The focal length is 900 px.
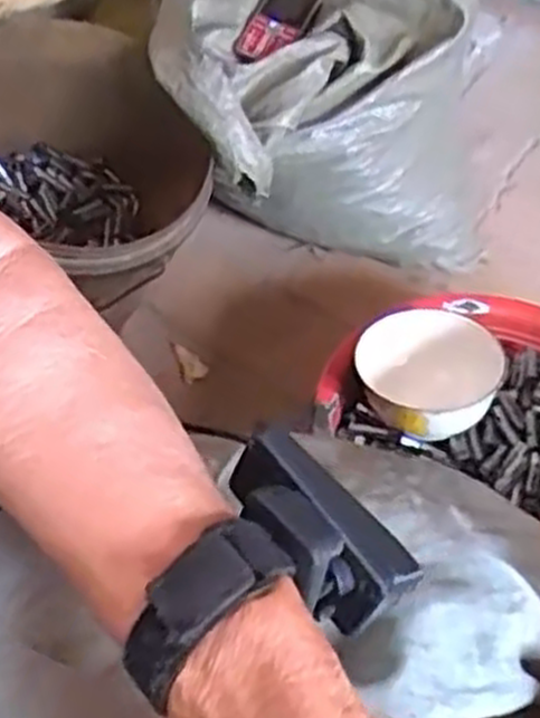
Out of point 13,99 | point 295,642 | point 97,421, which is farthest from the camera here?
point 13,99

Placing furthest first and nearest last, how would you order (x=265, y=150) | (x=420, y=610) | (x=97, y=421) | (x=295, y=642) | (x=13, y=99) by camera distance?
(x=13, y=99) → (x=265, y=150) → (x=420, y=610) → (x=97, y=421) → (x=295, y=642)

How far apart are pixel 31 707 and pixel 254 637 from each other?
0.436ft

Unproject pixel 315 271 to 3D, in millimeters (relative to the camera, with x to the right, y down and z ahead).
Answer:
(55, -107, 1097)

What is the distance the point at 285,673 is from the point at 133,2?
1.028m

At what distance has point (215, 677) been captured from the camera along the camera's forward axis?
0.902 ft

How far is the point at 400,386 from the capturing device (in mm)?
884

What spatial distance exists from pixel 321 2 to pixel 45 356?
0.699 meters

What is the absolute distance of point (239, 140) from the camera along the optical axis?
0.790 meters

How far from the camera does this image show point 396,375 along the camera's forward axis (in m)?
0.880

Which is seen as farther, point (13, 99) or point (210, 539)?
point (13, 99)

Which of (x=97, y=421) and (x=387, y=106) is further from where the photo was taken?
(x=387, y=106)

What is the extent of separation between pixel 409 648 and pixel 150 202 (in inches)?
27.72

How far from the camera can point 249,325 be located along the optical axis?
1.086 metres

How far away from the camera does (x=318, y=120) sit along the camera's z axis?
2.822ft

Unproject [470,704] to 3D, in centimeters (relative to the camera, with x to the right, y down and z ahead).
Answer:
(7.3, 12.7, 35.1)

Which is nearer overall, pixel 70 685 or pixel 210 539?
pixel 210 539

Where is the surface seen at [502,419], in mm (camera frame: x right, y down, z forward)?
(216, 55, 870)

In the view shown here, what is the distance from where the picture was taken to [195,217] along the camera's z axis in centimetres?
79.8

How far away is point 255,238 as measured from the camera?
1.090 meters

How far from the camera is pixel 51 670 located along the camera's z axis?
361 mm

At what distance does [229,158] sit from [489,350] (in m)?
0.294

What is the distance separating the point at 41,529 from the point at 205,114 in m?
0.550
